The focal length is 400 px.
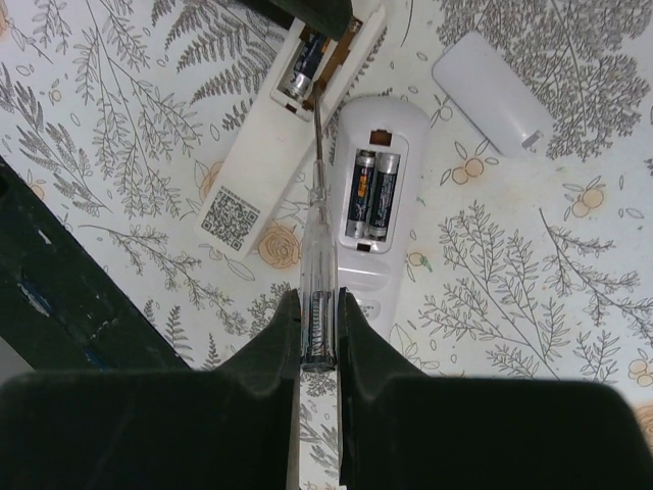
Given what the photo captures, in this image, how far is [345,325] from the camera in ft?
0.36

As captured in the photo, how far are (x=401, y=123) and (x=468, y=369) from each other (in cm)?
15.4

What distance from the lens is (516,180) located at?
0.20m

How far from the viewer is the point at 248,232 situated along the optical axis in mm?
221

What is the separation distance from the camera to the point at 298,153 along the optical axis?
20.2 centimetres

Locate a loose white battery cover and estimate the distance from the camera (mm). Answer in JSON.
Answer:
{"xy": [492, 90], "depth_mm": 188}

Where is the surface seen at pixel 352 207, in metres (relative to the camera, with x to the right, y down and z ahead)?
(0.013, -0.021, 0.205)

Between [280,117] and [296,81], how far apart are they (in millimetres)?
19

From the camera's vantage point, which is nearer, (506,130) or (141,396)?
(141,396)

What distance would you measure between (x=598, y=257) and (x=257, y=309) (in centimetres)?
19.8

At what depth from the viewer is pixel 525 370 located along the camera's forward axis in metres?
0.24

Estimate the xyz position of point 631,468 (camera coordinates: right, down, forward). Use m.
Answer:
(0.023, 0.016, 0.030)

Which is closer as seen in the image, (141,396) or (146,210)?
(141,396)

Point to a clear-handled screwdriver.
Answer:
(316, 240)

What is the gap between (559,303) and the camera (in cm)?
22.2

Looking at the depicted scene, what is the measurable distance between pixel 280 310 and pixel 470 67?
148 mm

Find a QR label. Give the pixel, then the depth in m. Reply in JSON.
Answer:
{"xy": [231, 217], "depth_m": 0.220}

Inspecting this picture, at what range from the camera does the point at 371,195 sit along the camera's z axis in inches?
7.94

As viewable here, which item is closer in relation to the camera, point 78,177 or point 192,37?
point 192,37

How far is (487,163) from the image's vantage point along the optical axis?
0.20 m
